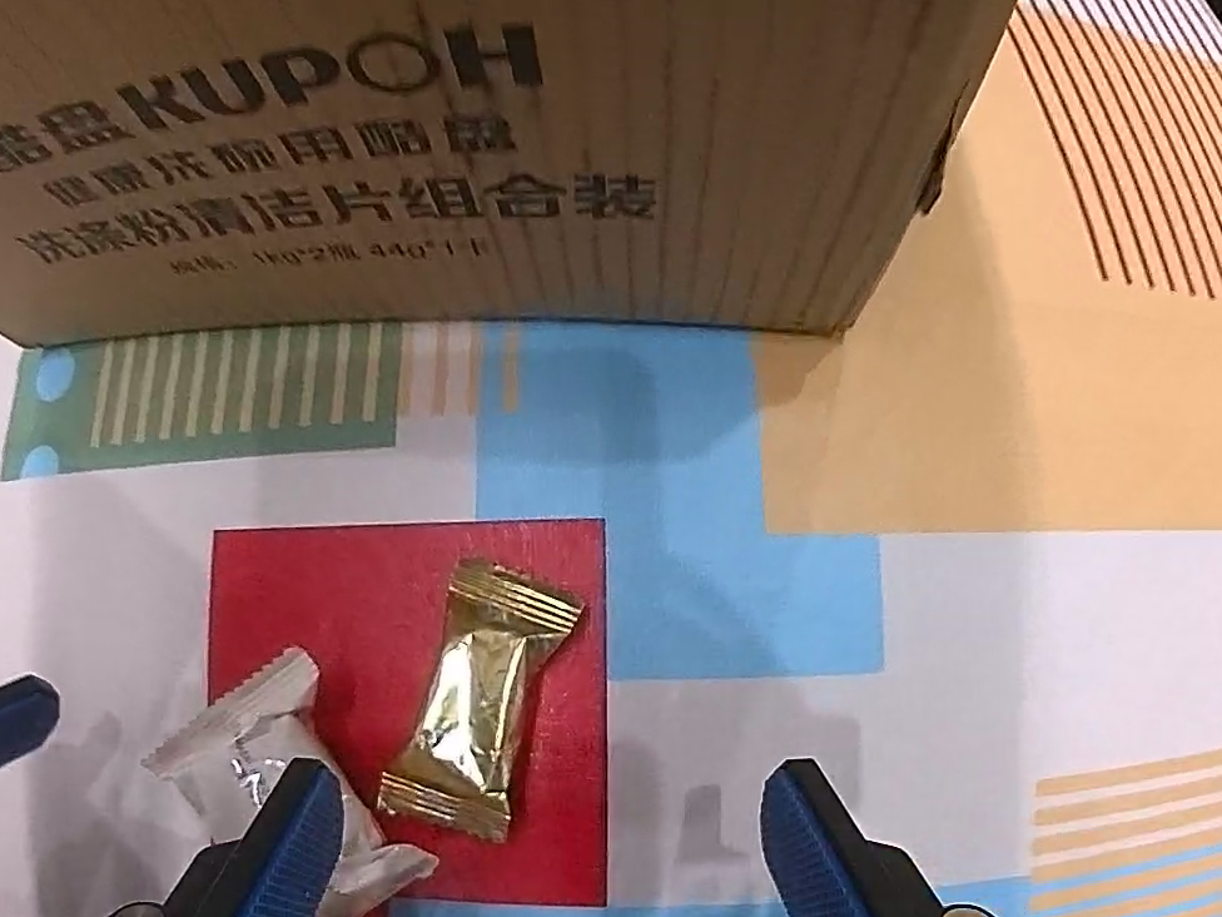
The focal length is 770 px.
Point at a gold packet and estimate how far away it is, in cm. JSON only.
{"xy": [502, 616], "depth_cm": 15.9}
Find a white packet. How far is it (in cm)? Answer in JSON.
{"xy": [238, 747], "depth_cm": 14.5}
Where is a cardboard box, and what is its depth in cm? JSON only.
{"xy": [217, 11], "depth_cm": 7.4}
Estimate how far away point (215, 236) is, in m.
0.133
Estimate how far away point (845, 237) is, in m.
0.121
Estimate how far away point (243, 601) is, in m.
0.175
